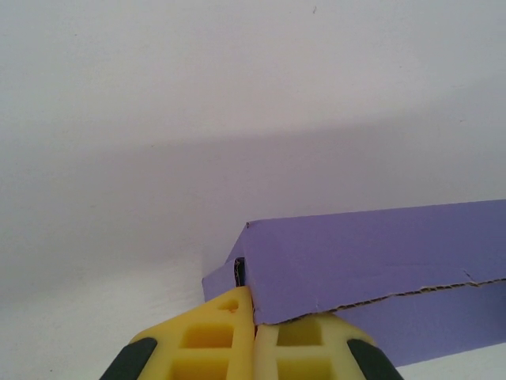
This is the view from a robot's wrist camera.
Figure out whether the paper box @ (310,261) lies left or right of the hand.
right
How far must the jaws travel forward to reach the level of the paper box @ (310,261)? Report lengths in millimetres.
12
